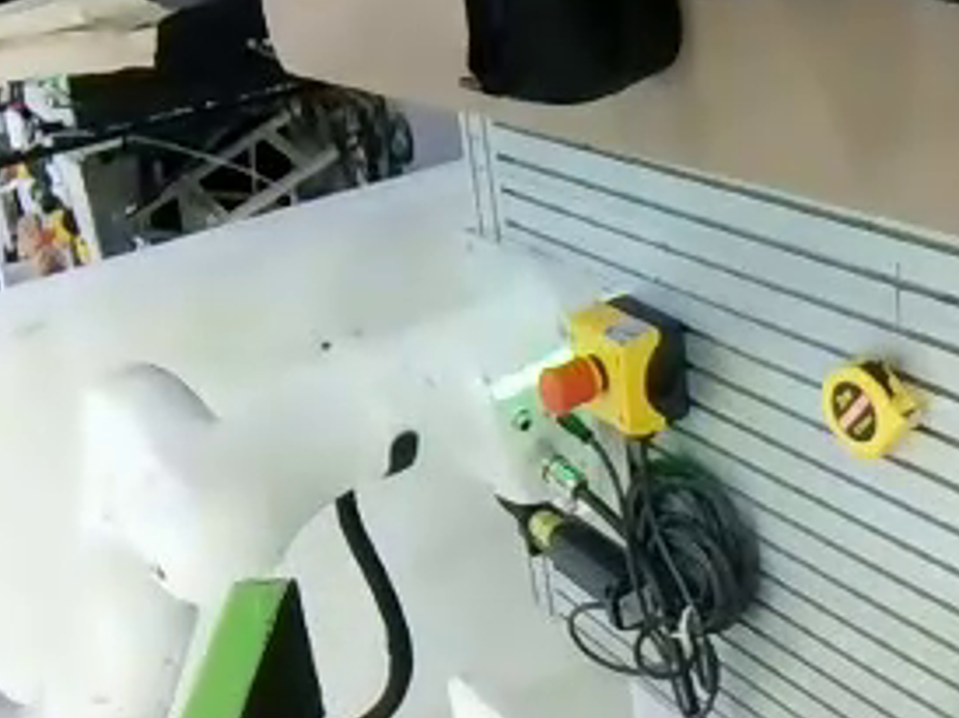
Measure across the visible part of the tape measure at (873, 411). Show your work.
Real size ≈ 6.1 cm
Edge pixels: (833, 371), (902, 440)
Size in the image = √((902 − 833)² + (440 − 371)²) = 98 px
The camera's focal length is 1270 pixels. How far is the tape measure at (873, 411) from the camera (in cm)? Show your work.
Depth = focal length × real size / size in the image = 1270 × 6.1 / 98 = 79.1 cm
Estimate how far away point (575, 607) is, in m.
1.152
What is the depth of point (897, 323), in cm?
74.6
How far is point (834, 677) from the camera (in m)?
0.901
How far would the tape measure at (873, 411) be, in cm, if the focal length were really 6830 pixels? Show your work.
Depth = focal length × real size / size in the image = 6830 × 6.1 / 98 = 425.1 cm
